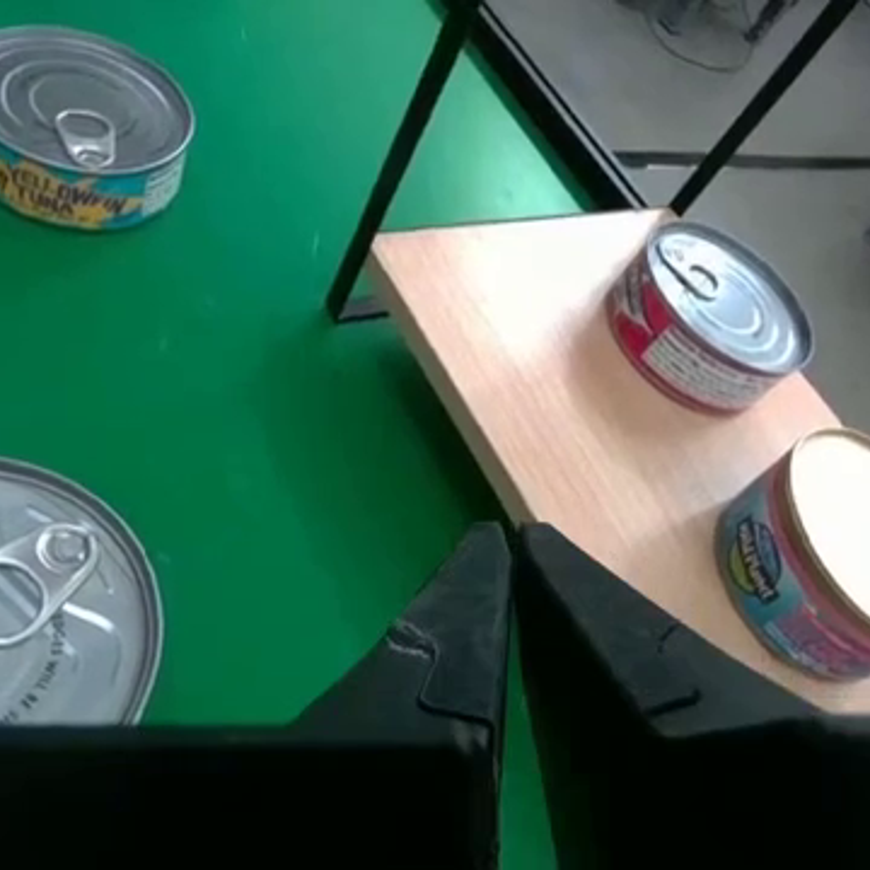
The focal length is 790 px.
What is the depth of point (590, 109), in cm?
240.8
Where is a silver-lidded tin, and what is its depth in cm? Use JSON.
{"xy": [709, 322], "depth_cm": 31.9}
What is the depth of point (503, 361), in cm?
30.2
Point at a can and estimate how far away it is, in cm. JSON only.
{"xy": [80, 112], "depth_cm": 30.3}
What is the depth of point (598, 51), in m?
2.645
